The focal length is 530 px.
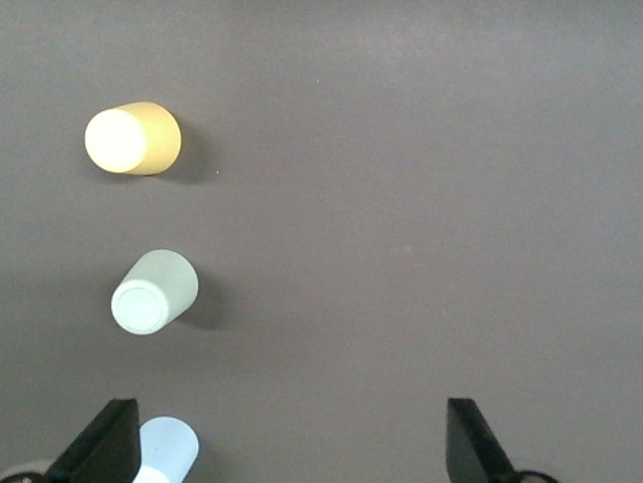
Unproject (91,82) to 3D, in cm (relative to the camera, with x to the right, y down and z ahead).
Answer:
(-23.8, -16.5, 53.7)

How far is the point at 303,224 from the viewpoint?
0.574 m

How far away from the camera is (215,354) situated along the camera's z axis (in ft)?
1.992

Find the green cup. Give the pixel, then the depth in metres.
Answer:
(153, 292), 0.495 metres

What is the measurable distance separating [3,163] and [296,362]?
38.8 centimetres

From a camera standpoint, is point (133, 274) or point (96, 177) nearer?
point (133, 274)

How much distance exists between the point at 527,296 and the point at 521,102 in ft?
0.704

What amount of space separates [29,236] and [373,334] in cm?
39.9

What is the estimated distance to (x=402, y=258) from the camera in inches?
22.98

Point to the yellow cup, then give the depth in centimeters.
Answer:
(133, 140), 46.8 centimeters

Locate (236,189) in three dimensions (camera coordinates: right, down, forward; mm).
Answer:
(-91, -56, 564)

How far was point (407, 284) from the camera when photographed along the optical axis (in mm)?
590

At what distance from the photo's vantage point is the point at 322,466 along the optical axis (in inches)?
25.25

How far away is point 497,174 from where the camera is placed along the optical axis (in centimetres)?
56.4

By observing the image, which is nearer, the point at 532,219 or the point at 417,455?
the point at 532,219

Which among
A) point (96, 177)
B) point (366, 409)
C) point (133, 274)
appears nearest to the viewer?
point (133, 274)

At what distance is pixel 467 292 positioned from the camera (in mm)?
593

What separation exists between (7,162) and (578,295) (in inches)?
25.43

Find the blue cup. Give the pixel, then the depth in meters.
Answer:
(162,464), 0.554 meters

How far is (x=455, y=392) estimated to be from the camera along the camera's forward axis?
621mm
